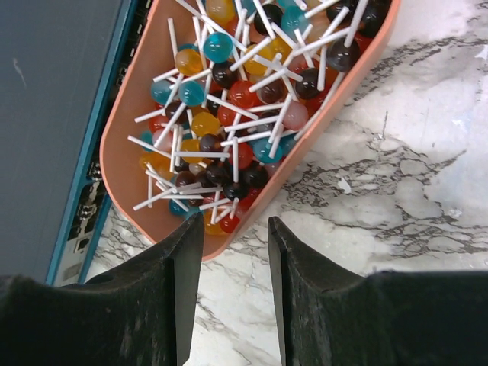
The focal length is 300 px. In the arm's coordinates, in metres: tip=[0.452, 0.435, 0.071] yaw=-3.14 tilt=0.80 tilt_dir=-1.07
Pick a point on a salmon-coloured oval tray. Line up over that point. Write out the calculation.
Salmon-coloured oval tray: at (124, 178)
Spot straight below the gripper: (240, 220)
Offset right in the picture ~ -0.087 m
Offset up in the picture ~ 0.016 m
Picture right, in the arm's axes = (cos(yaw), sin(yaw)) = (cos(-3.14), sin(-3.14)) = (-1.000, -0.002)
Picture up, in the arm's axes = (-sin(yaw), cos(yaw)) = (0.002, -1.000)
Move = offset right * picture right + offset up * picture up = -0.087 * (-1.000, -0.002) + 0.016 * (0.002, -1.000) = (0.087, -0.016) m
Goal = tip + move = (0.452, 0.435) + (0.087, -0.016) = (0.539, 0.419) m
Length of the move = sqrt(0.087**2 + (-0.016)**2) = 0.088 m
Already lined up (within 0.02 m)? 0.088 >= 0.02, so no
